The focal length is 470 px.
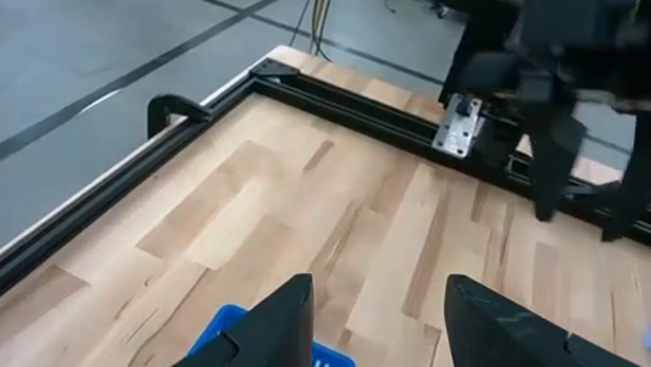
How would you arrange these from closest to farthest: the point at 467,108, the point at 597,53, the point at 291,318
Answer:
the point at 291,318, the point at 597,53, the point at 467,108

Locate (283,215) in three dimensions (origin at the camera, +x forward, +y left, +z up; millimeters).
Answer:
(551, 49, -38)

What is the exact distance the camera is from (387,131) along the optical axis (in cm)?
70.3

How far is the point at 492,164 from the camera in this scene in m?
0.669

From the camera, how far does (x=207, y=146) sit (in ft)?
2.049

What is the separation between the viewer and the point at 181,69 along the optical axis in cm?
245.9

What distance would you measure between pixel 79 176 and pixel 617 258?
1.742 meters

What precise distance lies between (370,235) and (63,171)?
1.579m

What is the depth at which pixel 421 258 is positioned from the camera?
54.1 centimetres

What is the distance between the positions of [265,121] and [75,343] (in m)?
0.399

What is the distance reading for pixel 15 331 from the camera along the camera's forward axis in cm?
38.1

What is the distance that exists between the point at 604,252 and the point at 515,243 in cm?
13.8

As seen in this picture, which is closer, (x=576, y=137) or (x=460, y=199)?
(x=576, y=137)

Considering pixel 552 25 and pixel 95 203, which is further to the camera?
pixel 95 203

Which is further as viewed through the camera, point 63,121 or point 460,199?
point 63,121

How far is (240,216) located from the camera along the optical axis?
53.4 centimetres

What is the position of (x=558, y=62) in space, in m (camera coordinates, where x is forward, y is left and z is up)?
(0.271, -0.136, 0.070)

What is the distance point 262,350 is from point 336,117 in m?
0.665

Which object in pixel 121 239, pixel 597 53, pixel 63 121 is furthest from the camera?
pixel 63 121

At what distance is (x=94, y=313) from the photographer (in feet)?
1.334

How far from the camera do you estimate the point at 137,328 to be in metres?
0.403

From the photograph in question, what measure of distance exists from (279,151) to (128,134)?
1.553 metres

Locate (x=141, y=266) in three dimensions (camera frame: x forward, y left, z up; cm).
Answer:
(45.4, 17.9, -8.2)
